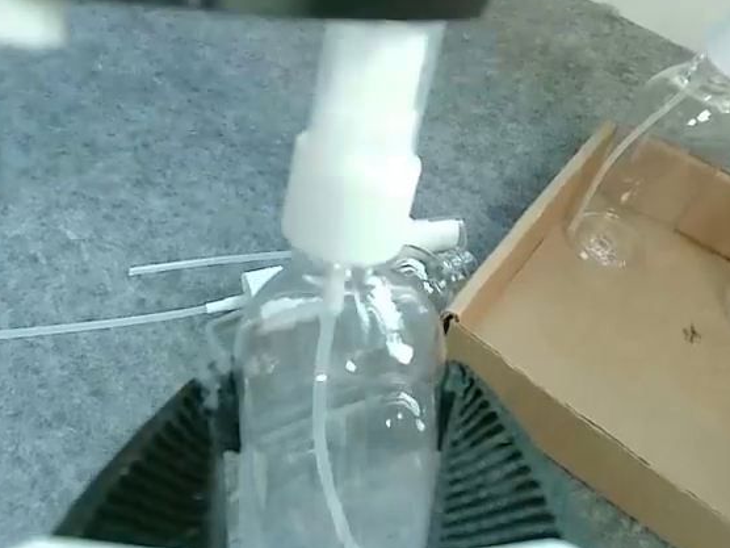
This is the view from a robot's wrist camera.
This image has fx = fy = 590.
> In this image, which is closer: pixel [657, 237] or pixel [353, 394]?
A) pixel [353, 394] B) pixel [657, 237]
A
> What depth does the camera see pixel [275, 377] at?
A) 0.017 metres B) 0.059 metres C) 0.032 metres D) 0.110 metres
D
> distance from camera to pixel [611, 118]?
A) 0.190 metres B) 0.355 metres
B
